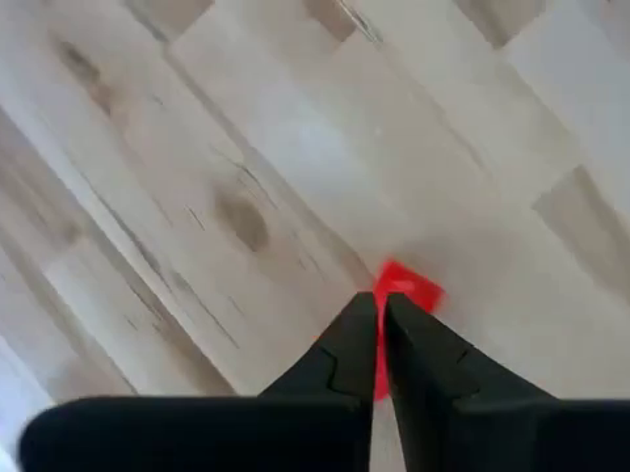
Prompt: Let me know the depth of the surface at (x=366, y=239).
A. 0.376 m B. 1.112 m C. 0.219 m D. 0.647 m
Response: C

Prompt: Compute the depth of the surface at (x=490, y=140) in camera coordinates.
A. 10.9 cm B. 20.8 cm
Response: B

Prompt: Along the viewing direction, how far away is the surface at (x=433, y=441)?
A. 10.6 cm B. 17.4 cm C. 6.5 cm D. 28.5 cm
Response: C

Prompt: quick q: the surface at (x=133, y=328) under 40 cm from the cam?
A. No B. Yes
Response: B

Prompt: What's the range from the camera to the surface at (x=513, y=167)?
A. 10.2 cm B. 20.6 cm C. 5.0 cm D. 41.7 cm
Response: B

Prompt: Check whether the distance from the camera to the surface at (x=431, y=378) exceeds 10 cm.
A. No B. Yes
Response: A

